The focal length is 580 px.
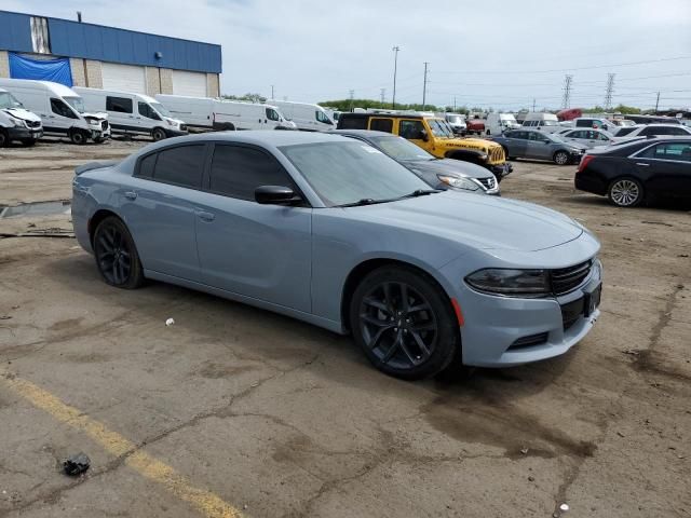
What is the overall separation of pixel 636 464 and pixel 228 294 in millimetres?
3089

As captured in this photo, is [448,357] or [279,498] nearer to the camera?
[279,498]

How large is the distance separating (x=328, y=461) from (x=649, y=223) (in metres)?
9.16

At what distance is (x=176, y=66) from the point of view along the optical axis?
160ft

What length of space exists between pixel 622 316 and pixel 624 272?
184 cm

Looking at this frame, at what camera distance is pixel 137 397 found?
11.7 feet

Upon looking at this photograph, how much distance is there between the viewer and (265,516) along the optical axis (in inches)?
99.9

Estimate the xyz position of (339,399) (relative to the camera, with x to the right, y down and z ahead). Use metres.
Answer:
(-0.04, 0.87, 3.57)

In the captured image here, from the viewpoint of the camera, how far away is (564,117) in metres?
61.7

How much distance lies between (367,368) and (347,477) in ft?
4.00

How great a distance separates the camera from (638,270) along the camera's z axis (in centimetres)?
690

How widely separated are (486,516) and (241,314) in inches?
115

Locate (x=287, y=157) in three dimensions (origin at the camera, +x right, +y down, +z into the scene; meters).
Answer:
(-0.44, -0.78, 4.43)

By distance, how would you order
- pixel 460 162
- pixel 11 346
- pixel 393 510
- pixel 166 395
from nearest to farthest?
pixel 393 510 < pixel 166 395 < pixel 11 346 < pixel 460 162

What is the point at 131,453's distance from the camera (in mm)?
2969

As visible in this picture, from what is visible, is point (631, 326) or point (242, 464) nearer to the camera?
point (242, 464)

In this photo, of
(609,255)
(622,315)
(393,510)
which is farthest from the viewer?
(609,255)

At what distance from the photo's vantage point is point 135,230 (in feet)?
17.4

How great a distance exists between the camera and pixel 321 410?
3436 mm

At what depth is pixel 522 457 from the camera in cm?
302

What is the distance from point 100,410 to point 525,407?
253cm

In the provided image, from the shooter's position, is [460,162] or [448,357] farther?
[460,162]

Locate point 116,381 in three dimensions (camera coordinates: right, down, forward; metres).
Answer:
(-1.49, 0.80, 3.76)
